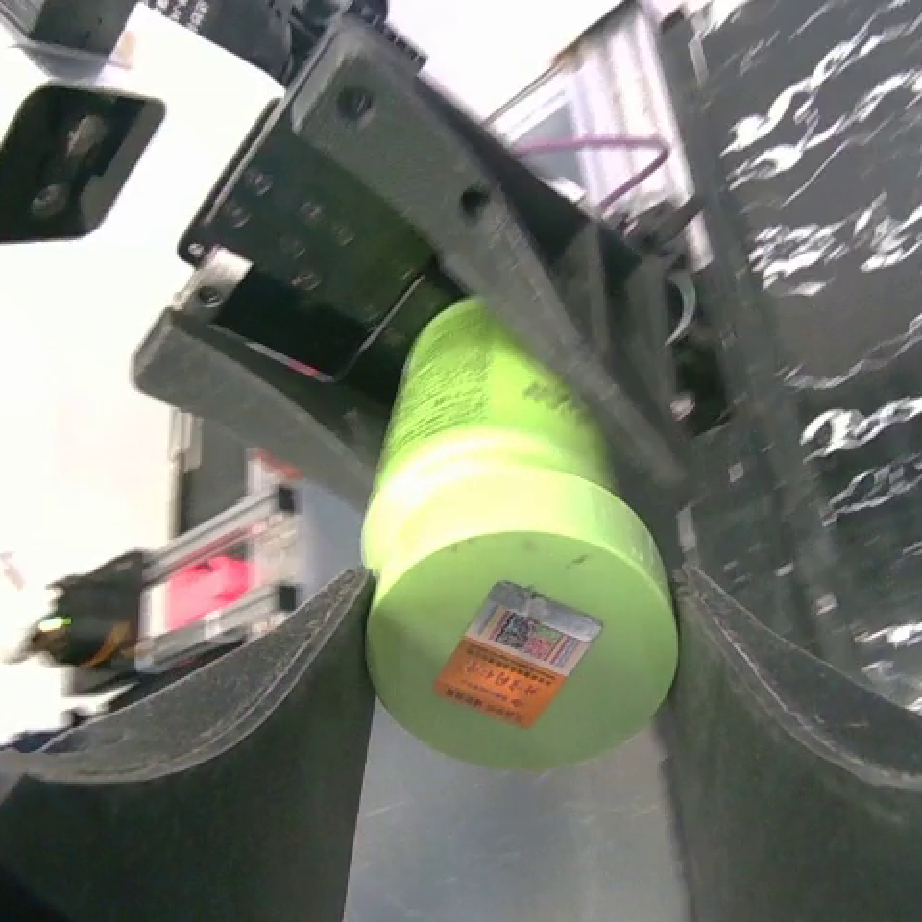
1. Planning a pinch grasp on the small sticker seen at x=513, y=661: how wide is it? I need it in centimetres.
Approx. 2 cm.
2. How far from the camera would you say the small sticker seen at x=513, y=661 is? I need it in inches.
Approx. 5 in.
